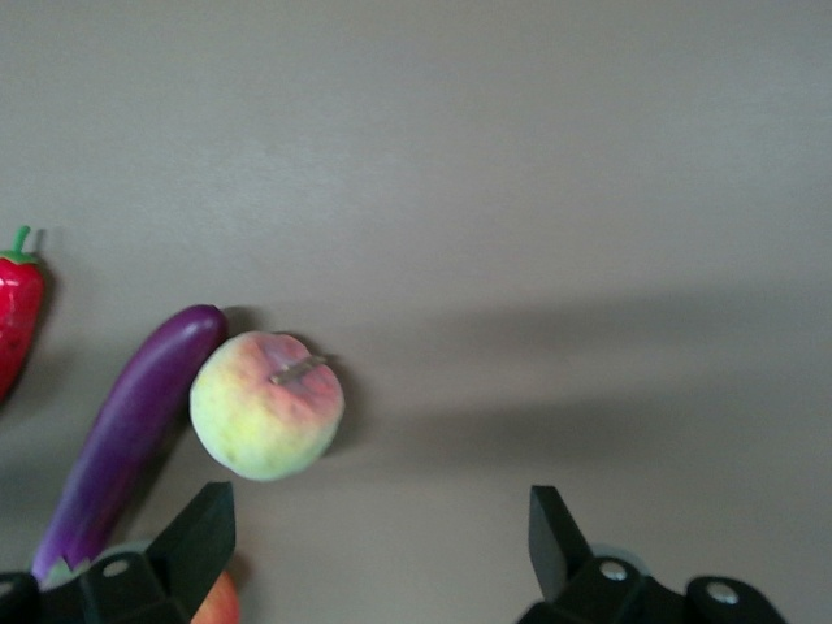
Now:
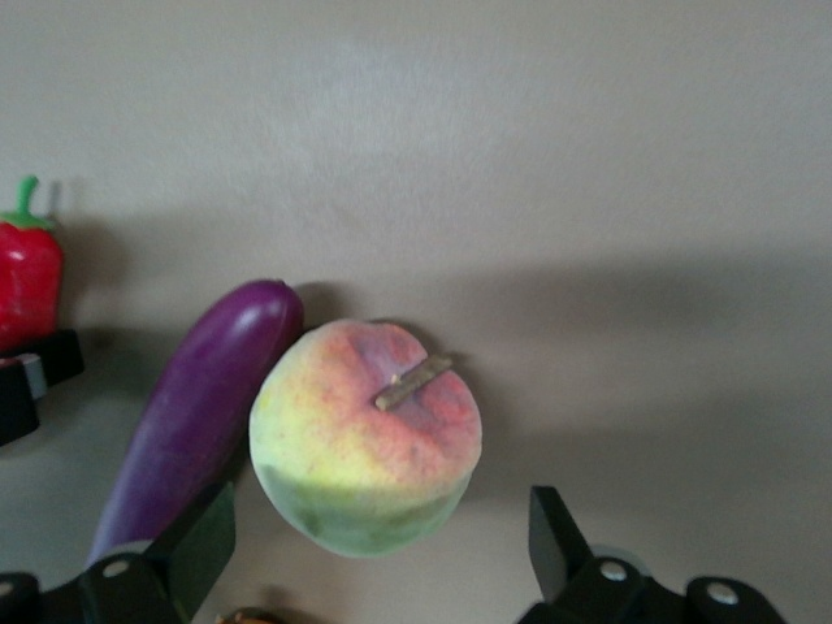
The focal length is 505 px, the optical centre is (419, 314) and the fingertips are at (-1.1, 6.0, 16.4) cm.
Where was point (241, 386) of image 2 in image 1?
[184, 374]
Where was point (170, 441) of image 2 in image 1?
[131, 413]
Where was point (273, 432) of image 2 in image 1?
[207, 398]
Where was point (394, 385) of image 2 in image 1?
[284, 371]
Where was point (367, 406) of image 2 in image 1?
[266, 381]
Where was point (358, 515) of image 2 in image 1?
[259, 447]
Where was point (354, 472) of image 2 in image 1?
[257, 420]
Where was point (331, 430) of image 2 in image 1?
[244, 395]
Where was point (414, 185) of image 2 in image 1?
[304, 245]
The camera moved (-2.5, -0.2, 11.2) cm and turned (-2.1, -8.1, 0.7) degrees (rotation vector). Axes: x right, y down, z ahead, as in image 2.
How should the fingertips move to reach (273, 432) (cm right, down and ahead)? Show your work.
In image 1: (207, 398)
Lens distortion: small
Corrected for the turn = (207, 398) rotated by (2.1, 8.1, -0.7) degrees = (289, 378)
Shift in y = 378 - 432 = -54 px
Pixels from centre = 378 - 314 = 64 px
Depth = (focal length * move down - pixels from centre * move ahead) / shift = (505 * (-0.2) - 64 * 11.2) / (-54) = (-101 - 716.8) / (-54) = -817.8 / (-54) = 15.1 cm
Right of the camera = (x - centre x) * depth / focal length = (273 - 419) * 15.1 / 505 = -4.4 cm
Down from the camera = (y - centre y) * depth / focal length = (432 - 314) * 15.1 / 505 = 3.5 cm
Offset = (right, down, depth) - fingertips = (-4.4, 3.5, 15.1) - (-1.1, 6.0, 16.4) = (-3.3, -2.5, -1.3) cm
Would the fingertips close on that exact spot? no
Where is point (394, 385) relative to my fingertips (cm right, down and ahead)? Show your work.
In image 1: (284, 371)
Lens distortion: small
Corrected for the turn = (284, 371) rotated by (2.1, 8.1, -0.7) degrees = (359, 352)
Shift in x = 359 - 394 = -35 px
Pixels from centre = 359 - 419 = -60 px
Depth = (focal length * move right - pixels from centre * move ahead) / shift = (505 * (-2.5) - (-60) * 11.2) / (-35) = (-1262.5 - (-672)) / (-35) = -590.5 / (-35) = 16.9 cm
Right of the camera = (x - centre x) * depth / focal length = (394 - 419) * 16.9 / 505 = -0.8 cm
Down from the camera = (y - centre y) * depth / focal length = (385 - 314) * 16.9 / 505 = 2.4 cm
Offset = (right, down, depth) - fingertips = (-0.8, 2.4, 16.9) - (-1.1, 6.0, 16.4) = (0.3, -3.6, 0.5) cm
Would the fingertips close on that exact spot? no
